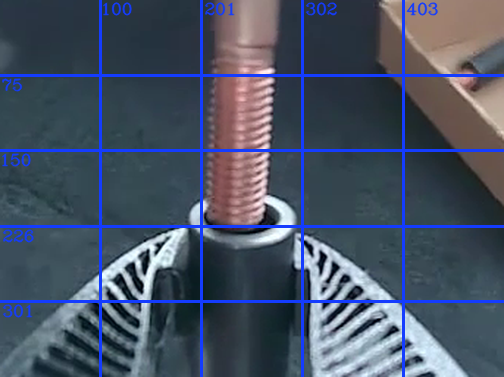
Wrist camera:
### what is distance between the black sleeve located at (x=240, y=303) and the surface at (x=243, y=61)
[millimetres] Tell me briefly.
Estimated: 44 mm.

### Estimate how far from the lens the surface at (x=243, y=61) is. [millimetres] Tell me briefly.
About 106 mm from the camera.

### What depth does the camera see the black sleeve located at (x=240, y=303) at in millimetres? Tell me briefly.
The black sleeve located at (x=240, y=303) sits about 121 mm away.

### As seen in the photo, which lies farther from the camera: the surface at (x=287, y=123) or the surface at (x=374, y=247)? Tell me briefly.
Probably the surface at (x=287, y=123).

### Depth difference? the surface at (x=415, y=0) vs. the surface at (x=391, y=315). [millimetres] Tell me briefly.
Roughly 248 mm.

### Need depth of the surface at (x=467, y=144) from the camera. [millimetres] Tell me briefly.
Roughly 312 mm.

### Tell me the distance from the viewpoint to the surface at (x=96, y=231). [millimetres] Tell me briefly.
The surface at (x=96, y=231) sits about 318 mm away.

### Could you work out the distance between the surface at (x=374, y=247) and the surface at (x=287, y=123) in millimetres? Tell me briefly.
Best guess: 93 mm.

